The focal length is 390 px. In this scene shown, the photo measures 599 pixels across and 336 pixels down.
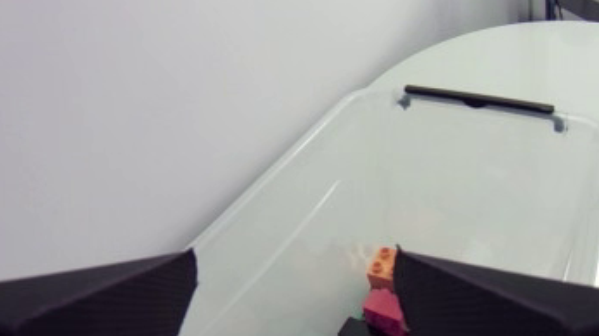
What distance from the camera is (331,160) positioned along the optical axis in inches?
10.20

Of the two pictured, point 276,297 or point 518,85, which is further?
point 518,85

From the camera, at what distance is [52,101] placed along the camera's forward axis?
324 mm

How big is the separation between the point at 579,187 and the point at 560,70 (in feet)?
1.608

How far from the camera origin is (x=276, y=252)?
230 mm

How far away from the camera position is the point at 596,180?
162 mm

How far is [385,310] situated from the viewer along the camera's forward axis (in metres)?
0.268

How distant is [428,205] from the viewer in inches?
11.76

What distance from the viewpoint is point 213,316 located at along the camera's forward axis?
196mm

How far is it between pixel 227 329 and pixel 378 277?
145 mm

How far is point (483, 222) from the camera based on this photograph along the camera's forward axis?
0.905 feet

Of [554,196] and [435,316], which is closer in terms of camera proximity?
[435,316]

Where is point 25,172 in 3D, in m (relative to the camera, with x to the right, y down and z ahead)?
(-0.267, 0.006, 0.316)

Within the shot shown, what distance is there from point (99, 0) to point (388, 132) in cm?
30.6

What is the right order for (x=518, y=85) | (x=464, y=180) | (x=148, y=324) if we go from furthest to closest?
1. (x=518, y=85)
2. (x=464, y=180)
3. (x=148, y=324)

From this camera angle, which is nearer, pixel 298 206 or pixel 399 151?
pixel 298 206

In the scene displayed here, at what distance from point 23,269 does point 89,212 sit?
99 millimetres

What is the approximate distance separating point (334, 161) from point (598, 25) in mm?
844

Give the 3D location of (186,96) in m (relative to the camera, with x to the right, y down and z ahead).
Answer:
(-0.132, -0.083, 0.438)

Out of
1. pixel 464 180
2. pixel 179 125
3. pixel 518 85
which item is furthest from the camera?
pixel 518 85

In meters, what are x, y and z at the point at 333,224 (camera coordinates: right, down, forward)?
(0.023, 0.039, 0.267)

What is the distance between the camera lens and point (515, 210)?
0.825 ft
